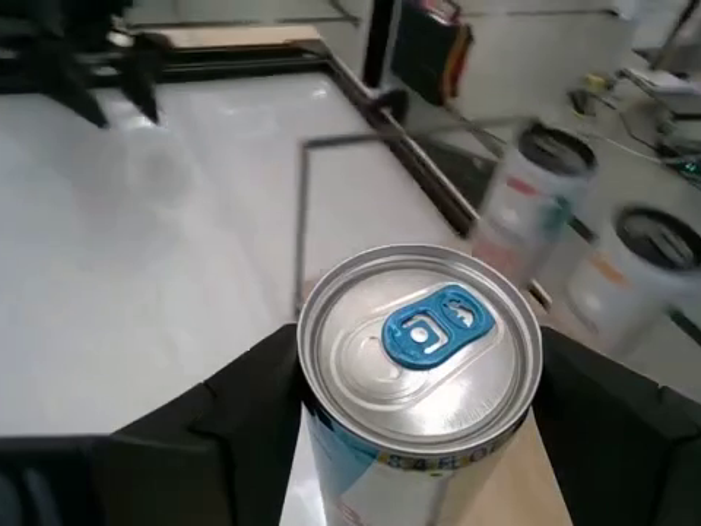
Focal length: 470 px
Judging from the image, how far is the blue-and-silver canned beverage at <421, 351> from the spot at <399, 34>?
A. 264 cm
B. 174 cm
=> A
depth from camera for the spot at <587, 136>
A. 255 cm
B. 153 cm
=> A
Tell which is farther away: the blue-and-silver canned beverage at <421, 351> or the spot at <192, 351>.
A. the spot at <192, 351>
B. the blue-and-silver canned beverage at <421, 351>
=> A
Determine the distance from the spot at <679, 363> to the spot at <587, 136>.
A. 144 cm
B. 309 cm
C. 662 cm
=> A
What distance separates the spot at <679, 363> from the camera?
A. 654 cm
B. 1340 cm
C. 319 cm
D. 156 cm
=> D
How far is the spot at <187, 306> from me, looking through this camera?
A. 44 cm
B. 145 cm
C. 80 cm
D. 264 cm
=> A
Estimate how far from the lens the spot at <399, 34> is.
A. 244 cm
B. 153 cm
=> A
